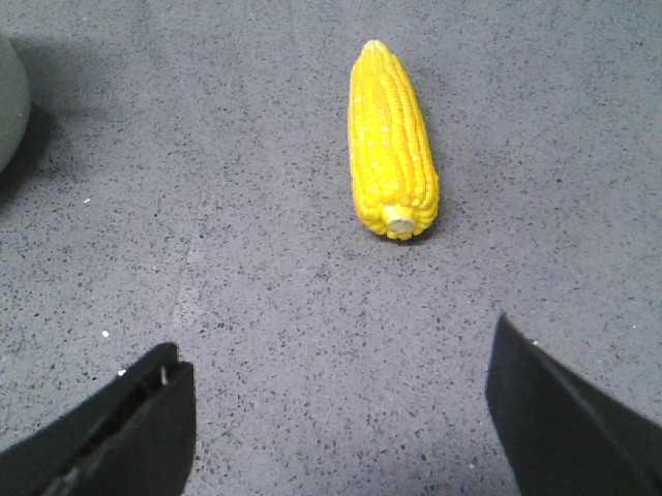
Q1. In the left-right direction, how far is the corn @ [396, 188] from the fingers? Answer in a sentence.
A1. Measured sideways from the fingers, the position of the corn @ [396, 188] is 3 centimetres right.

Q2. How far must I push the gripper forward so the fingertips line up with the corn @ [396, 188]? Answer in a sentence.
A2. Depth-wise, along the approach, the corn @ [396, 188] lies in front of the fingers by 18 centimetres.

